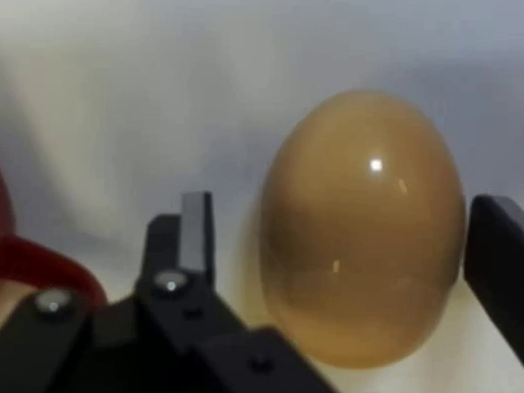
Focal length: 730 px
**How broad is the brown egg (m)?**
0.046

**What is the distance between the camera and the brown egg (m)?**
0.155

